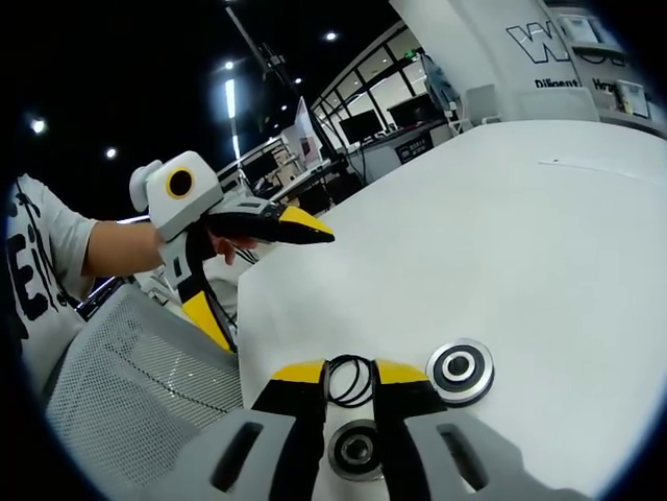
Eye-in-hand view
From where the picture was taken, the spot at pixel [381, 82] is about 299.0 centimeters away.
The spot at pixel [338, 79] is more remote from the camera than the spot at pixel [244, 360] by 325.2 centimeters.
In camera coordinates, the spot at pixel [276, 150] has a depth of 415.2 centimeters.
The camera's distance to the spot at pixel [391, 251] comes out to 28.1 centimeters.
